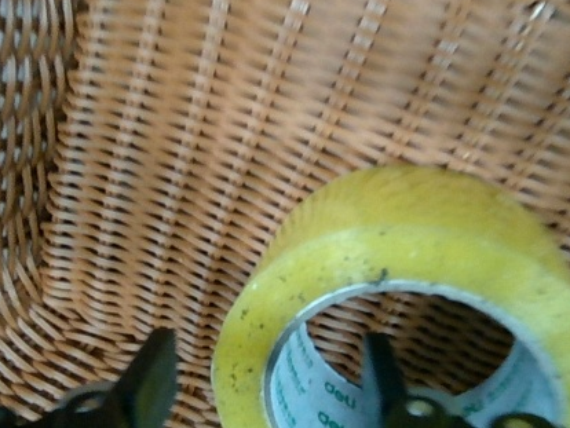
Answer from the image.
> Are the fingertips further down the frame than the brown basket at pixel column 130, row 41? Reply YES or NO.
YES.
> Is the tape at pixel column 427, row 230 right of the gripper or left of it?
Right, that's it.
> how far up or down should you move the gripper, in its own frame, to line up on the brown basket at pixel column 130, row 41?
Go 10.6 centimeters up.
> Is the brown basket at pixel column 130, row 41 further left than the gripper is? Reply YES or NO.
YES
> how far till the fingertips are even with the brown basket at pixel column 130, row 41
Estimated 2.5 centimeters.
